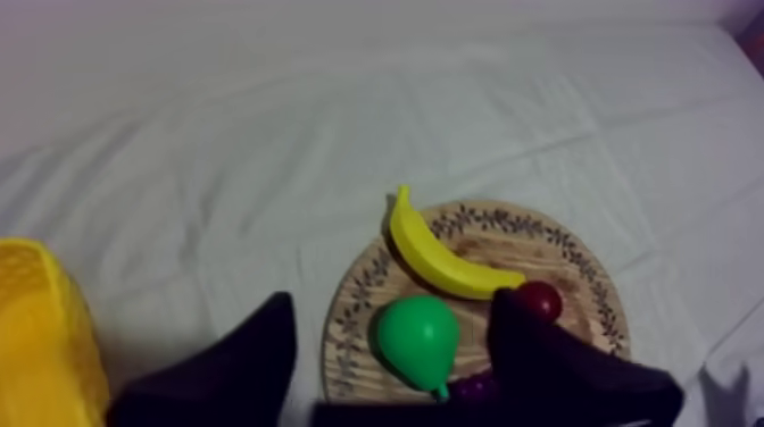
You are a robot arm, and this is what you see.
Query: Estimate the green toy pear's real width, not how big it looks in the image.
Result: 67 millimeters.
